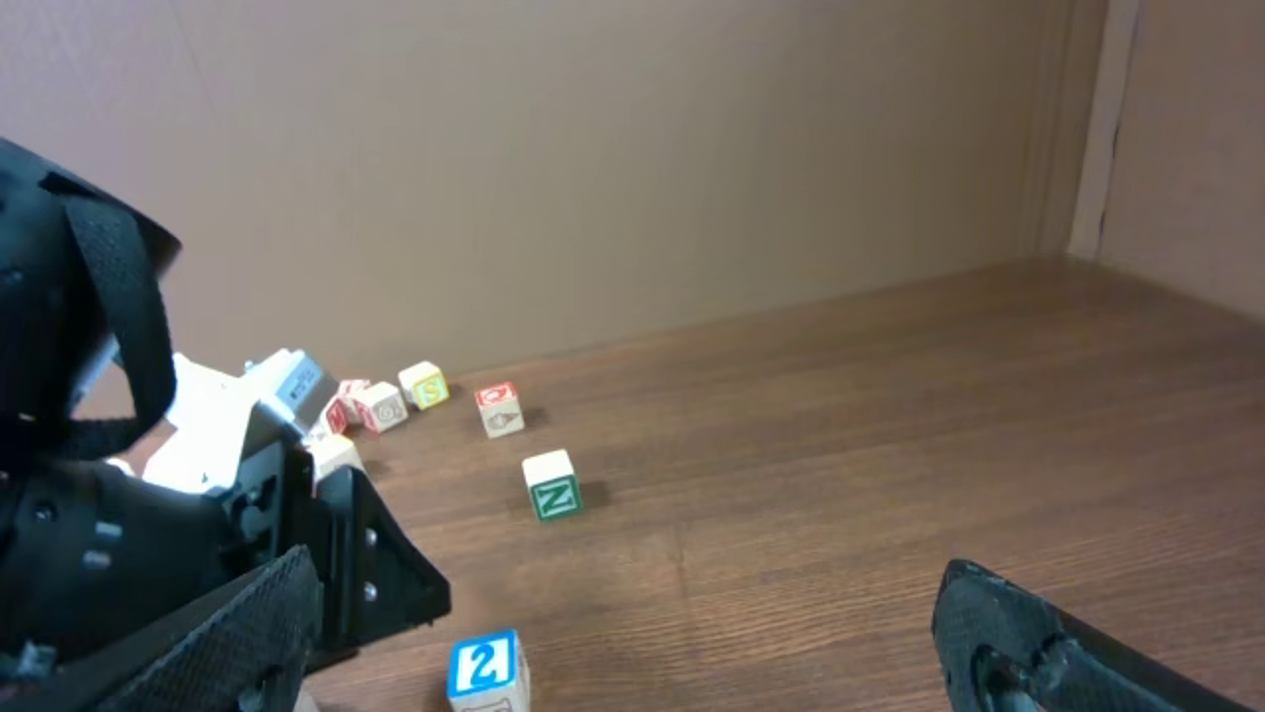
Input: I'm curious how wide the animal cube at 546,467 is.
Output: 1.2 inches
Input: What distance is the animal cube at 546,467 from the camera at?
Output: 16.1 inches
